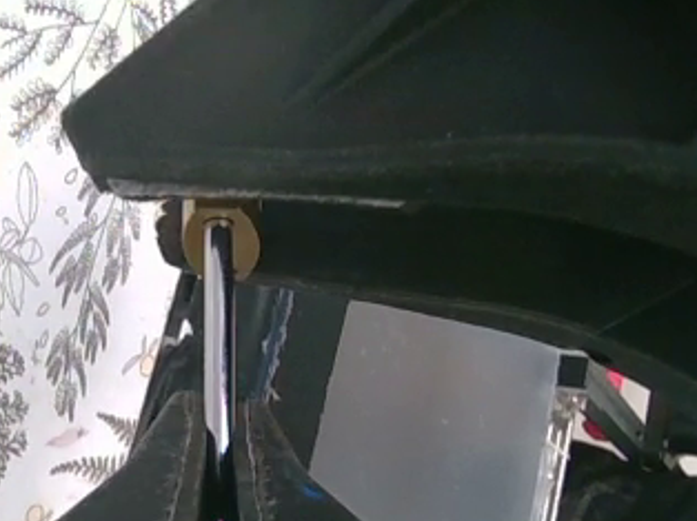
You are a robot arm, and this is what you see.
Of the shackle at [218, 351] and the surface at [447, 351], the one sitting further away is the surface at [447, 351].
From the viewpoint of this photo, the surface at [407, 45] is 12 cm away.
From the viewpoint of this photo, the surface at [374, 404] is 50 cm away.
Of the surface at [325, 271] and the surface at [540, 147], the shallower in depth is the surface at [540, 147].
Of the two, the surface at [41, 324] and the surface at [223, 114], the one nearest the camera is the surface at [223, 114].
